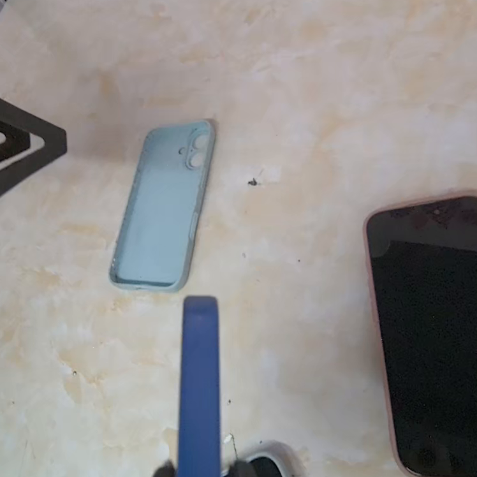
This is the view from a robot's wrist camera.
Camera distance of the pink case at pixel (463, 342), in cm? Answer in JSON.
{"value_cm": 23.4}
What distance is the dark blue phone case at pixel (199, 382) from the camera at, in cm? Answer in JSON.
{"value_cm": 7.9}
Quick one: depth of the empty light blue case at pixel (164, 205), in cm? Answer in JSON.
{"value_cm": 38.0}
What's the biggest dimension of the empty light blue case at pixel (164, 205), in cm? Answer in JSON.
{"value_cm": 15.1}
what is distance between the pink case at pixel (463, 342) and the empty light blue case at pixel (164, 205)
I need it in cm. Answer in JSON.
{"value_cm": 24.3}
